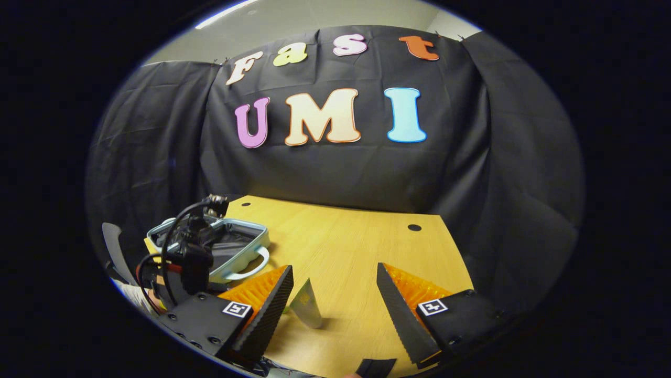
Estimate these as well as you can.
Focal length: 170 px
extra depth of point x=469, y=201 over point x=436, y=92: 121 mm
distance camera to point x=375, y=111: 643 mm
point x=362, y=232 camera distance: 584 mm
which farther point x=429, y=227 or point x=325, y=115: point x=325, y=115
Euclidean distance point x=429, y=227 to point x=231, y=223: 751 mm
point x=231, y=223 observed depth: 518 mm
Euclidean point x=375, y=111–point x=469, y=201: 688 mm
